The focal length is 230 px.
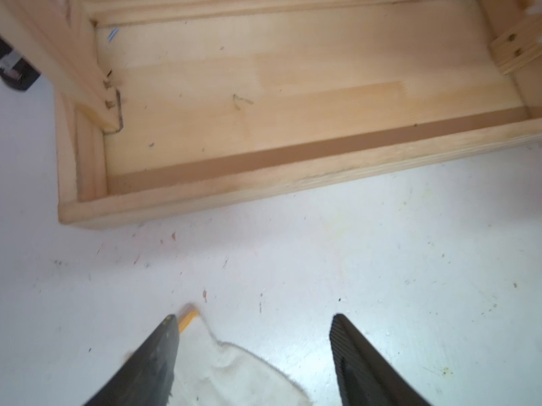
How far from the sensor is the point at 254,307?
22.7cm

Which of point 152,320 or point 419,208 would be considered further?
point 419,208

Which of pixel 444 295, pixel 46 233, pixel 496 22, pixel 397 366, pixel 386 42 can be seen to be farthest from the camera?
pixel 496 22

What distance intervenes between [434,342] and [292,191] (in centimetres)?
20.9

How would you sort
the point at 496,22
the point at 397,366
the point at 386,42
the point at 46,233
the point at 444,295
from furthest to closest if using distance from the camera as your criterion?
the point at 496,22 > the point at 386,42 > the point at 444,295 > the point at 397,366 > the point at 46,233

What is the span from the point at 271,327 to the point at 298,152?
17.5cm

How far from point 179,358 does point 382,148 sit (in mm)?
262

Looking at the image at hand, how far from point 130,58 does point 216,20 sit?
0.112 meters

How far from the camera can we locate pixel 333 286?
0.800 ft

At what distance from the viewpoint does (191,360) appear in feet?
0.659

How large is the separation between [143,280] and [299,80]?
0.894 feet

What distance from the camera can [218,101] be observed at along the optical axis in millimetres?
254

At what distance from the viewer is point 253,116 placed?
25.9 cm

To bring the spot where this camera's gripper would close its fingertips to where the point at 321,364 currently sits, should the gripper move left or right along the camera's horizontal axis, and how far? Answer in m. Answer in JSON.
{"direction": "right", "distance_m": 0.055}

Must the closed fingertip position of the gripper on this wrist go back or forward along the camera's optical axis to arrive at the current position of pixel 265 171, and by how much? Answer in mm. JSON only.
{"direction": "forward", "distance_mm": 105}

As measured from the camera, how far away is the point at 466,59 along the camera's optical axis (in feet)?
1.092

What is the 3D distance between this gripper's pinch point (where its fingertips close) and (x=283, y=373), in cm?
16.2

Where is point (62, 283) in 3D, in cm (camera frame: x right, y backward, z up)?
(-19.6, -20.1, -7.1)

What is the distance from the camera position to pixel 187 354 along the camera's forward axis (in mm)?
201

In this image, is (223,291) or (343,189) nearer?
(223,291)

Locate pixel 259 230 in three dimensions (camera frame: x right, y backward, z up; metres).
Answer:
(-0.013, -0.242, -0.027)

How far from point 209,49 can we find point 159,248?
8.74 inches

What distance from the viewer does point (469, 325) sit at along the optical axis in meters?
0.262

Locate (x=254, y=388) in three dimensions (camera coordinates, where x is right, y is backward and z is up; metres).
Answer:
(-0.016, -0.208, -0.158)

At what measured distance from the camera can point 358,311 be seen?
244 mm

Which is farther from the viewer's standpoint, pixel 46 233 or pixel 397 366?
pixel 397 366

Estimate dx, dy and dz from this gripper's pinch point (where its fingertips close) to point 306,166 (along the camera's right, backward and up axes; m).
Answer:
(0.038, -0.113, 0.080)
